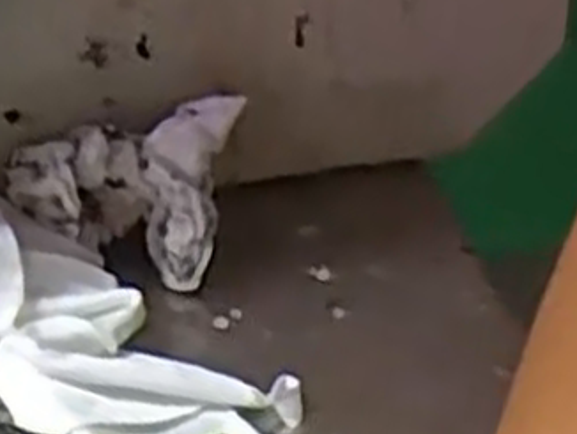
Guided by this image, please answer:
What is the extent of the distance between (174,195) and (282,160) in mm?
52

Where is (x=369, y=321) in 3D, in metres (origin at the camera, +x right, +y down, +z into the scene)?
(0.021, 0.027, 0.347)

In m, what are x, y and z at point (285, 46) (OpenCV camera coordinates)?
(-0.001, -0.046, 0.369)

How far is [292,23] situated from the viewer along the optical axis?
364 mm

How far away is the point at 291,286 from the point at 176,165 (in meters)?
0.04

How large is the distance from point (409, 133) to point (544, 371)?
23.7 cm

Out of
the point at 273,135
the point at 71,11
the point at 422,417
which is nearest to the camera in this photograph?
the point at 422,417

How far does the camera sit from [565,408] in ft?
0.50

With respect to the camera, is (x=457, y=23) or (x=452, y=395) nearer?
(x=452, y=395)

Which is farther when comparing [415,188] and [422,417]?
[415,188]

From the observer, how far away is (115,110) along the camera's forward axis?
367 millimetres

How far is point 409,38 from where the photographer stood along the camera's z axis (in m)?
0.38

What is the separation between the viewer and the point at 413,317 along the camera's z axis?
34.6 cm

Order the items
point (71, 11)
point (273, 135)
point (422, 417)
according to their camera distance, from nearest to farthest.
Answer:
point (422, 417)
point (71, 11)
point (273, 135)

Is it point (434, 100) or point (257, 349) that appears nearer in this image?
point (257, 349)

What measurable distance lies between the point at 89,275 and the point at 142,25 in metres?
0.07

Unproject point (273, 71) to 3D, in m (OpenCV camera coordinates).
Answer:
(-0.004, -0.040, 0.373)

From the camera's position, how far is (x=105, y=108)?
1.202 feet

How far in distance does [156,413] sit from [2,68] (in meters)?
0.10

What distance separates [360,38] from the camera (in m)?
0.37

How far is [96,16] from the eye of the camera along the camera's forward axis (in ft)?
1.15

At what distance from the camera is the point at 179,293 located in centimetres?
35.4

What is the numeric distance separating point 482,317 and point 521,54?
8.8cm
